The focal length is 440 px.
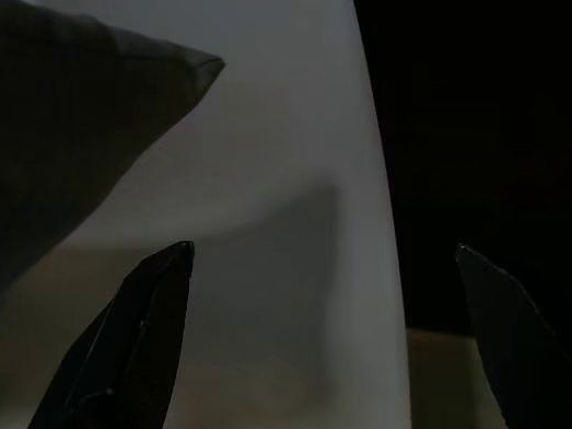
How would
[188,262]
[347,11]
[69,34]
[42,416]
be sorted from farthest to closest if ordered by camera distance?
[347,11]
[69,34]
[188,262]
[42,416]

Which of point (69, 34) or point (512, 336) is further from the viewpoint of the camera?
point (69, 34)

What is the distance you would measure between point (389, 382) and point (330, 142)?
23.3 cm

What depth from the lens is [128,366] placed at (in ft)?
0.240

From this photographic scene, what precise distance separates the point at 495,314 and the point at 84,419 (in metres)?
0.078

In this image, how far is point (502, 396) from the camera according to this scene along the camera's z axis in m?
0.090

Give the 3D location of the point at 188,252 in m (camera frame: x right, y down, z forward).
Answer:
(-0.024, 0.009, 0.111)

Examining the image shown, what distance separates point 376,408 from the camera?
402 mm

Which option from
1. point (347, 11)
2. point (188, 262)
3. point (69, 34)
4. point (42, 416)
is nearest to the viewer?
point (42, 416)

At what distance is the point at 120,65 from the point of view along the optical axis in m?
0.236

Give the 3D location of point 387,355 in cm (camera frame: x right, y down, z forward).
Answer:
(9.7, 13.4, 42.8)

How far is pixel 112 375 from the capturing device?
0.230 ft

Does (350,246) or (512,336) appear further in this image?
(350,246)

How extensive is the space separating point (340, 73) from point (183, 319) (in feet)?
1.115

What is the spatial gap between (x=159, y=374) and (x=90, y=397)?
0.020 m

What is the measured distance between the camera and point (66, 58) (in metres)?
0.212

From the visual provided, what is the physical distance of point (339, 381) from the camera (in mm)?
421

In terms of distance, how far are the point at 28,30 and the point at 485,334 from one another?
219 mm

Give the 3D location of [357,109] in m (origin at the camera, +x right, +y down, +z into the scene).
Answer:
(0.067, -0.099, 0.414)

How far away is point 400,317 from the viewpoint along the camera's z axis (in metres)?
0.447

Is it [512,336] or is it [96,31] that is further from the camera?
[96,31]

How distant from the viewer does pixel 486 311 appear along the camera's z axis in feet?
0.319

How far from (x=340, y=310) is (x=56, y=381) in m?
0.404
